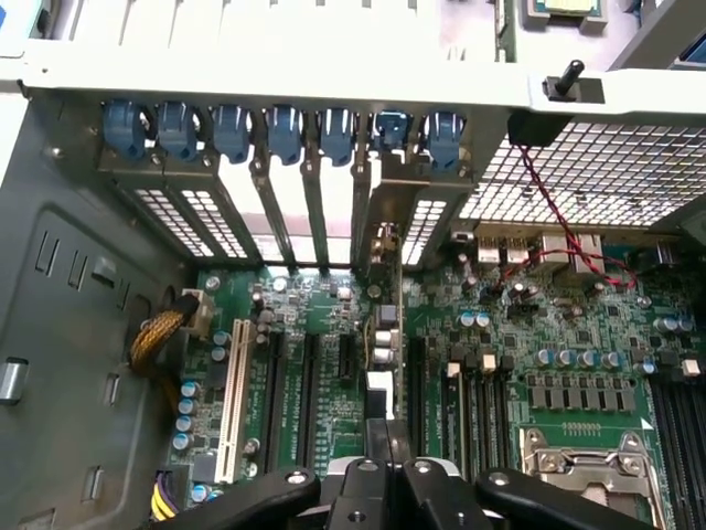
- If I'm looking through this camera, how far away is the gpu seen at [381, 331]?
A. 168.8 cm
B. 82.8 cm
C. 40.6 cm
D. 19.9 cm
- D.
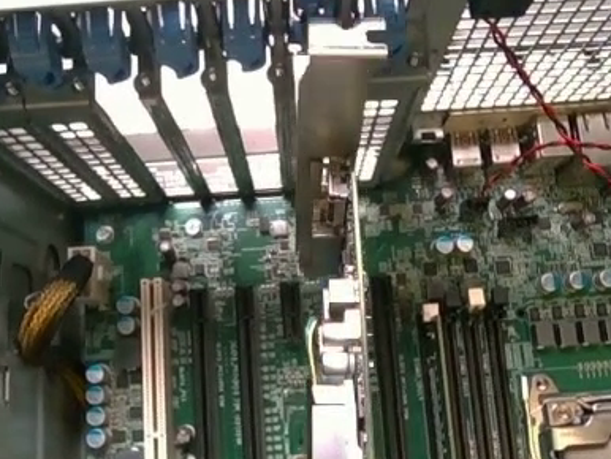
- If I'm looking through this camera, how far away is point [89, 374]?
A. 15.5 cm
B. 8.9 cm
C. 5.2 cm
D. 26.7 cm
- D.
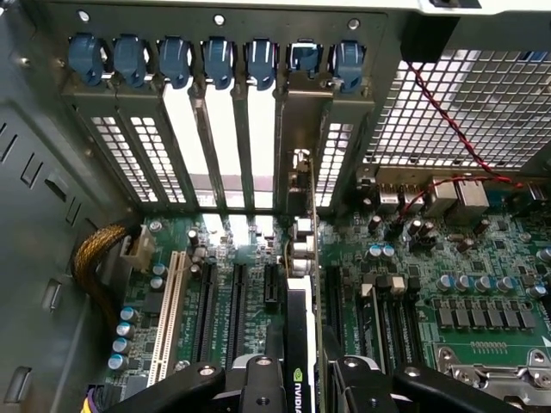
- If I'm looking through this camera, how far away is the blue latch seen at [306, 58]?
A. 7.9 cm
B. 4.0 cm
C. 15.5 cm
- C.
